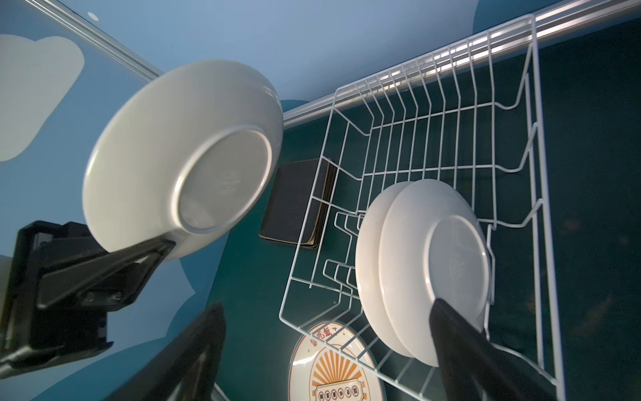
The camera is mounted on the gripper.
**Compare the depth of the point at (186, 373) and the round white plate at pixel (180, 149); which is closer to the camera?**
the point at (186, 373)

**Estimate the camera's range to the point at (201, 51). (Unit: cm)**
58.0 centimeters

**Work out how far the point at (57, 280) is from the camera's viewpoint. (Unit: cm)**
15.4 centimeters

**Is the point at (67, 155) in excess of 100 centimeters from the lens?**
nope

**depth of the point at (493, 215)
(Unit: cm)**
32.7 centimeters

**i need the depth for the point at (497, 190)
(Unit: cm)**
33.9 centimeters

